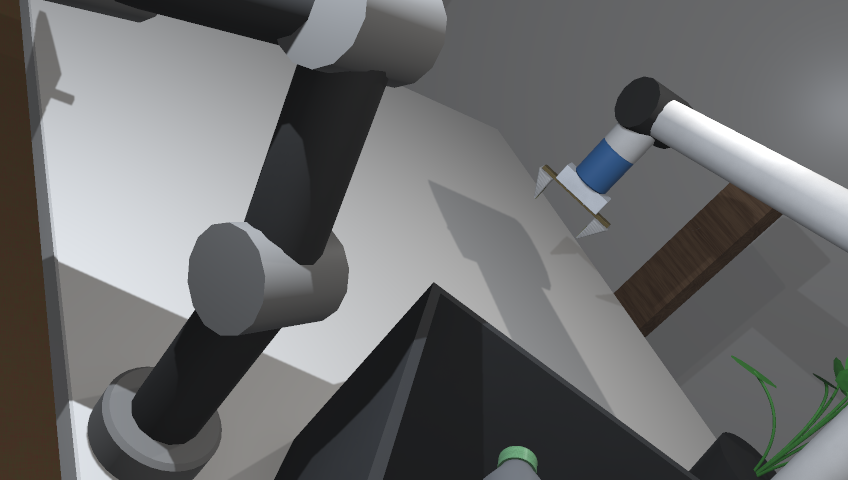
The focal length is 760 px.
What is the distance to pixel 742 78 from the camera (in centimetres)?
264.3

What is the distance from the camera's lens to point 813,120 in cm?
254.4

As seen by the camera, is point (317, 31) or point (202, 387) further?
point (202, 387)

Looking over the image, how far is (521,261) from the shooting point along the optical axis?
1347mm

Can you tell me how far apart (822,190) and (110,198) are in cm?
75.8

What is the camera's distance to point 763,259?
8.739 ft

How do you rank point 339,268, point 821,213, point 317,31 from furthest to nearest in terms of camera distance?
1. point 821,213
2. point 339,268
3. point 317,31

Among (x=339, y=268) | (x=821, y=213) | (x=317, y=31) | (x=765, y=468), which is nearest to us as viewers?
(x=317, y=31)

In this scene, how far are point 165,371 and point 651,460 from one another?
0.398 m

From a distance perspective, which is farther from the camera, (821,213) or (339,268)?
(821,213)

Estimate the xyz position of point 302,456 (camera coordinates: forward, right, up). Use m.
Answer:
(0.616, -0.098, -0.174)

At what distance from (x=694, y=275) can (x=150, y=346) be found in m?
1.414

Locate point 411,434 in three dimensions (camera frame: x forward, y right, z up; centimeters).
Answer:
(67.2, -1.1, -17.1)

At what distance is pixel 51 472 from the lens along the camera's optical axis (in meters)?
1.321

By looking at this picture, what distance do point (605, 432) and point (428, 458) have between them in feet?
0.516

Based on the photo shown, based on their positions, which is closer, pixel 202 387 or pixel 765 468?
pixel 202 387

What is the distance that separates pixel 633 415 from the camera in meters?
1.180

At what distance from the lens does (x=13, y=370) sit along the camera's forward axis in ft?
4.651

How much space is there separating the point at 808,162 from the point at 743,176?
189.7cm

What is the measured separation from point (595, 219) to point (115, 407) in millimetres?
759

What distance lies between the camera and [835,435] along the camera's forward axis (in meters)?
0.740

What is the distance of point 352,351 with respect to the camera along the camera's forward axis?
0.861 metres

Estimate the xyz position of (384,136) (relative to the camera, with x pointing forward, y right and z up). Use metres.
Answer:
(1.376, -0.071, 0.186)
